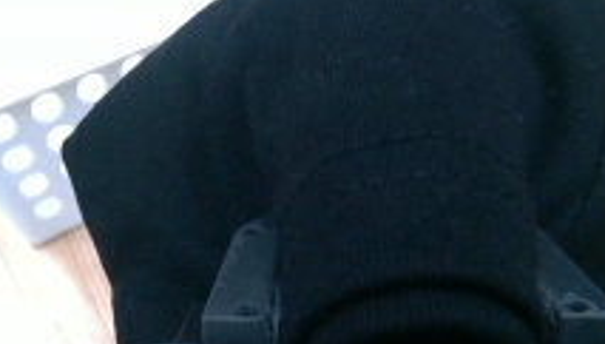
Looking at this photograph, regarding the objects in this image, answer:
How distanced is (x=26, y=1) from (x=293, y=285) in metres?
0.305

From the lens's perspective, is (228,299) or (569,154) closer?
(228,299)

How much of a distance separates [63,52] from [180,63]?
0.209 metres

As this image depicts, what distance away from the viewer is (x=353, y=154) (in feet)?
0.275

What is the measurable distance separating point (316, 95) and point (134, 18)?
10.13 inches

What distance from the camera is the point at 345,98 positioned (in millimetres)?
89

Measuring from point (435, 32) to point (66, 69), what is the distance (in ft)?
0.434

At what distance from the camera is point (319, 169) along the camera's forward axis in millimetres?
86

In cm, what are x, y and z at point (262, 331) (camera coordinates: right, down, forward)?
(-0.5, 2.0, 7.5)

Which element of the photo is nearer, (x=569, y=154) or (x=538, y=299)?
(x=538, y=299)

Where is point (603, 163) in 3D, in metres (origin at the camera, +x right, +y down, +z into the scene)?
(0.054, -0.001, 0.108)

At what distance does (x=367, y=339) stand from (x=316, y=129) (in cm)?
3.3

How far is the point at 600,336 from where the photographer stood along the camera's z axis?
7.2cm

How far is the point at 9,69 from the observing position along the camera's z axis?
301 millimetres

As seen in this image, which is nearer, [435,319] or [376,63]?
[435,319]

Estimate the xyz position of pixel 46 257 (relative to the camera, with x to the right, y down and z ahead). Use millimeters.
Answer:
(-100, 34, 244)

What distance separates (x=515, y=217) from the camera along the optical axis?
0.079 metres

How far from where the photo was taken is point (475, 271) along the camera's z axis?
7.1cm

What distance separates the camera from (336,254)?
76 mm

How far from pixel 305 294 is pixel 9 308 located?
193 mm

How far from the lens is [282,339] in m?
0.075
